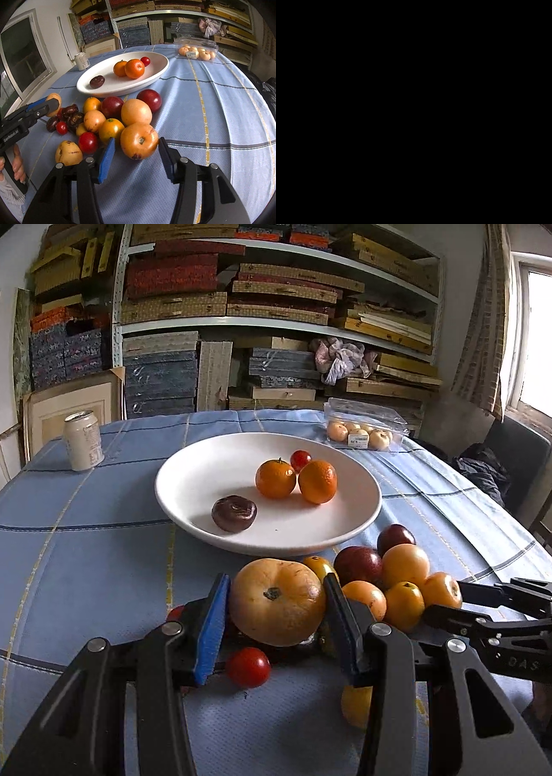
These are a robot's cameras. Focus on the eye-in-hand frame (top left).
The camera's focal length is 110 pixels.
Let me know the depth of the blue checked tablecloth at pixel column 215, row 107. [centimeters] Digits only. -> 15.5
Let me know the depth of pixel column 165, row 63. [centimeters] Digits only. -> 23.7
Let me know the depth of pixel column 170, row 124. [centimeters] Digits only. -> 15.3
